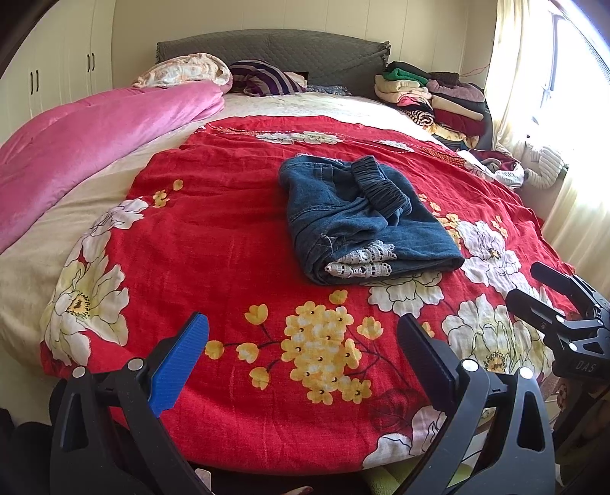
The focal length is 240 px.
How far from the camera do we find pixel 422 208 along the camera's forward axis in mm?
278

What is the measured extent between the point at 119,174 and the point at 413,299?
1.789 feet

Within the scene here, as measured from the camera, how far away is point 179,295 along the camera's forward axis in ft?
0.60

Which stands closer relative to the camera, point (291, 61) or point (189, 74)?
point (189, 74)

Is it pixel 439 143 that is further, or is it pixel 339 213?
pixel 439 143

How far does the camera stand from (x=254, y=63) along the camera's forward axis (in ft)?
4.07

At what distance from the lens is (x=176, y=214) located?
26.2cm

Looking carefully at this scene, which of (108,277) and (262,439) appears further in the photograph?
(108,277)

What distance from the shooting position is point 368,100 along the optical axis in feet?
4.72

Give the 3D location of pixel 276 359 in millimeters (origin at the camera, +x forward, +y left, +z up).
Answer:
(163, 20, -83)

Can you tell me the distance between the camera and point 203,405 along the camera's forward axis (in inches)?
5.12

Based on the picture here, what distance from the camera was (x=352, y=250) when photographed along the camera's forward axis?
0.20 meters

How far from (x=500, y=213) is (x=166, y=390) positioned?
0.55 m

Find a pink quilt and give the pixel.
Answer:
(92, 137)

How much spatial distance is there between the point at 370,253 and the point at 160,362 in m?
0.18

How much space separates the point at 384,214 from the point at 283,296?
126 mm

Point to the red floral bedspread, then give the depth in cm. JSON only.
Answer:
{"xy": [214, 244], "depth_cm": 22.8}

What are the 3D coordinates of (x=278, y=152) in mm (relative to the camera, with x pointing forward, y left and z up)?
(388, 44, 173)

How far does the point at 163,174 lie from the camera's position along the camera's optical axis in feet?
1.04
